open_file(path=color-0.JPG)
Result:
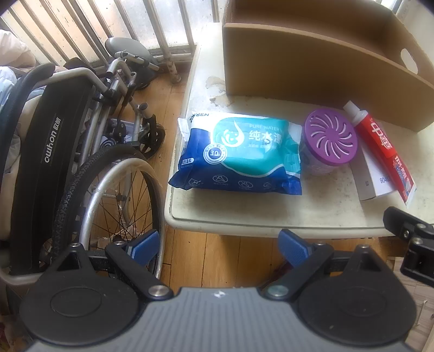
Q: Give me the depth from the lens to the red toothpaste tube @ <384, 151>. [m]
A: 0.178 m
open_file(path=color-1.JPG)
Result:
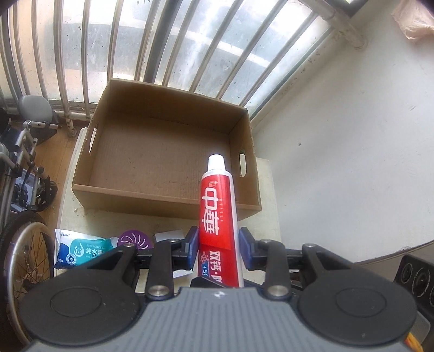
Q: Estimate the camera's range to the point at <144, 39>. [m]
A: 0.581 m
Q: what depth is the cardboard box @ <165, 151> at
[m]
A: 0.523 m
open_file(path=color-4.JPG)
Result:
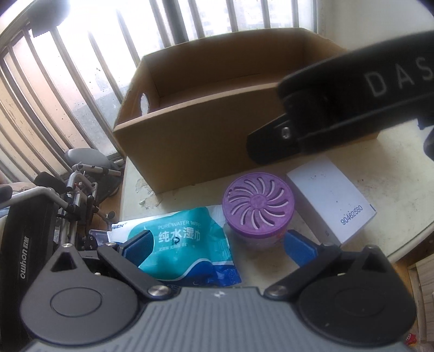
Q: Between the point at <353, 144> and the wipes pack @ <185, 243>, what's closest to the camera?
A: the wipes pack @ <185, 243>
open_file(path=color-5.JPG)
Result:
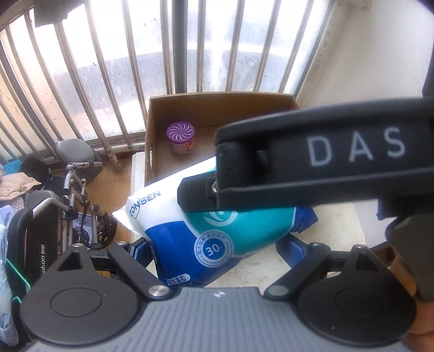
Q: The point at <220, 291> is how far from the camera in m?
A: 0.062 m
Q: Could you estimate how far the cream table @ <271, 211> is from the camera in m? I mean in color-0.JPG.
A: 0.228 m
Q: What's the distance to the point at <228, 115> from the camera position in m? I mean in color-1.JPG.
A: 0.555 m
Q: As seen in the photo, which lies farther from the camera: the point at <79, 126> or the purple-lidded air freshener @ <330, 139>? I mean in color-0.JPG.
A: the point at <79, 126>
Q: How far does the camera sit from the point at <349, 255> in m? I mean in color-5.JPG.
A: 0.079 m
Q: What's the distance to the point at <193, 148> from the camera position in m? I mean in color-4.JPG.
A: 0.224 m
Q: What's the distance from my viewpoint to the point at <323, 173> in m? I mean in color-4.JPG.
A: 0.207 m
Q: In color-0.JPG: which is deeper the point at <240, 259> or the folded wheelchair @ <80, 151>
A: the point at <240, 259>
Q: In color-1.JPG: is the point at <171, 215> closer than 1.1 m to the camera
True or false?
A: true
